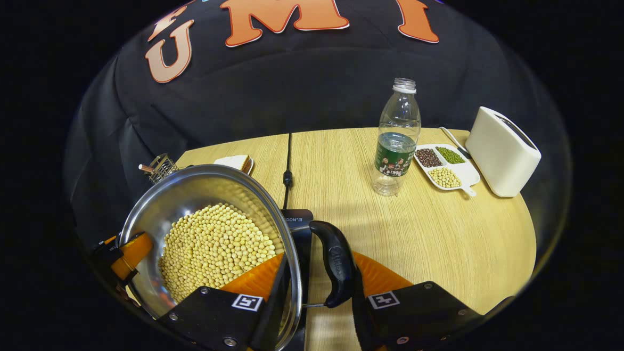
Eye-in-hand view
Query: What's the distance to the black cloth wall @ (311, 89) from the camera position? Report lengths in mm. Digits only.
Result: 433
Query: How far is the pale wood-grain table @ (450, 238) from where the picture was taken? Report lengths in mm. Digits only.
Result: 199
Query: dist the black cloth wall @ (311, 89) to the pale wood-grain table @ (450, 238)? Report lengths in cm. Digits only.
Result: 52.1
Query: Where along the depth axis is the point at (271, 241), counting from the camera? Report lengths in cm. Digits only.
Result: 17.0
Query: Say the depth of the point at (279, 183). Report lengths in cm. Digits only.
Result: 34.6
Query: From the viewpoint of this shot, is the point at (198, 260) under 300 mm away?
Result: Yep.
